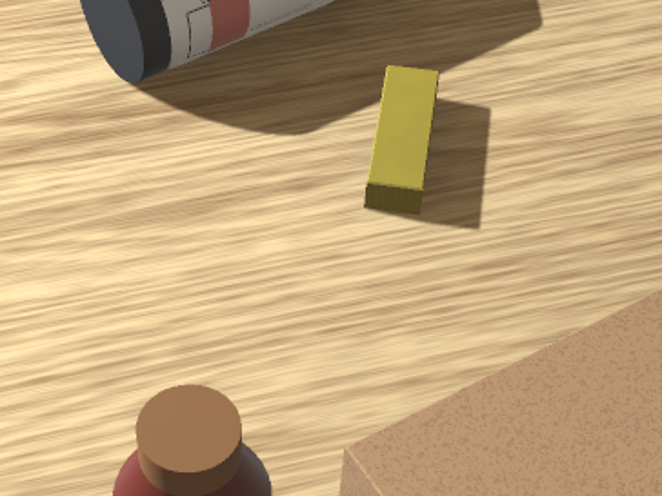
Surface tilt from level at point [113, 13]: 90 degrees
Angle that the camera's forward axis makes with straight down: 42 degrees
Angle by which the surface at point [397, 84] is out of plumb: 90 degrees
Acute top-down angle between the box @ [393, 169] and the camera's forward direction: 5 degrees
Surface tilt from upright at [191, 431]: 90 degrees
